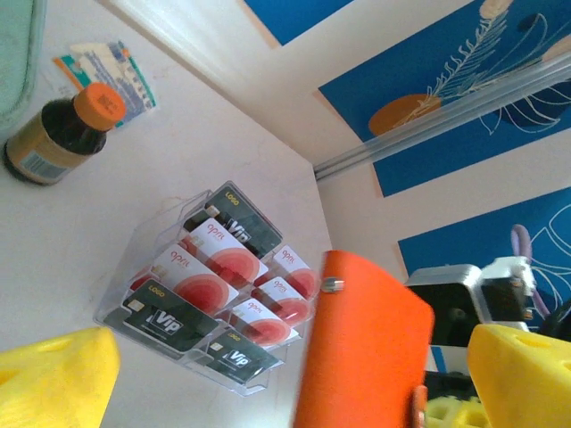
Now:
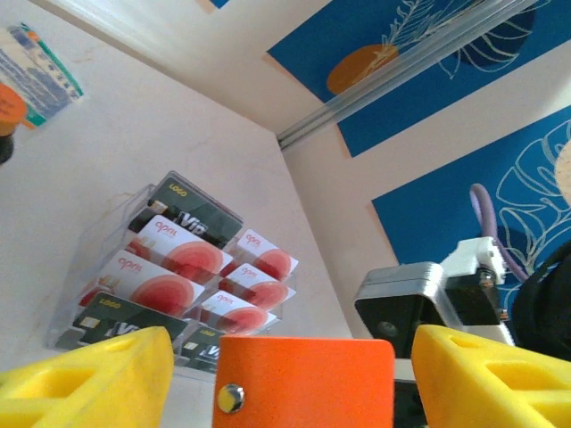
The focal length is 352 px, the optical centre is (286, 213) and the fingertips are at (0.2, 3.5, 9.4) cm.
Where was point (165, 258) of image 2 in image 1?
[209, 258]
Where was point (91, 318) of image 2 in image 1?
[138, 302]
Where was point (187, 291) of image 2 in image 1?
[223, 293]
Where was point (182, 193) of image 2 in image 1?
[235, 202]
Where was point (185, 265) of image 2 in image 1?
[224, 268]
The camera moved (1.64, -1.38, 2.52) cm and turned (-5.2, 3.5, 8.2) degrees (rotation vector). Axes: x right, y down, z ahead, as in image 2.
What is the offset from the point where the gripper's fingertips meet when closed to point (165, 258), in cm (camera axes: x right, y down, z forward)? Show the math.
In image 1: (209, 258)
Lens distortion: small
Corrected for the turn = (209, 258) rotated by (5.2, -3.5, -8.2) degrees = (192, 238)
Disparity in x = 192 - 165 = 27 px
Pixels from centre = 192 - 286 = -94 px
Depth = (focal length × move right - pixels from centre × move ahead) / disparity = (352 × 1.64 - (-94) × 2.52) / 27 = (577.28 - (-236.88)) / 27 = 814.16 / 27 = 30.2 cm
Right of the camera = (x - centre x) × depth / focal length = (165 - 286) × 30.2 / 352 = -10.4 cm
Down from the camera = (y - centre y) × depth / focal length = (258 - 213) × 30.2 / 352 = 3.9 cm
Offset = (right, down, depth) - fingertips = (-10.4, 3.9, 30.2) - (0.2, 3.5, 9.4) = (-10.6, 0.4, 20.8) cm
Would closing now pinch that exact spot? no
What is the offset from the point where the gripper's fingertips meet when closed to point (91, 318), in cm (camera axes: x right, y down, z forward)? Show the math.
In image 1: (138, 302)
Lens distortion: small
Corrected for the turn = (138, 302) rotated by (5.2, -3.5, -8.2) degrees = (128, 292)
Disparity in x = 128 - 91 = 37 px
Pixels from centre = 128 - 286 = -158 px
Depth = (focal length × move right - pixels from centre × move ahead) / disparity = (352 × 1.64 - (-158) × 2.52) / 37 = (577.28 - (-398.16)) / 37 = 975.44 / 37 = 26.4 cm
Right of the camera ≈ -14.8 cm
Down from the camera ≈ 8.0 cm
Offset = (right, down, depth) - fingertips = (-14.8, 8.0, 26.4) - (0.2, 3.5, 9.4) = (-15.0, 4.5, 17.0) cm
Would closing now pinch that exact spot? no
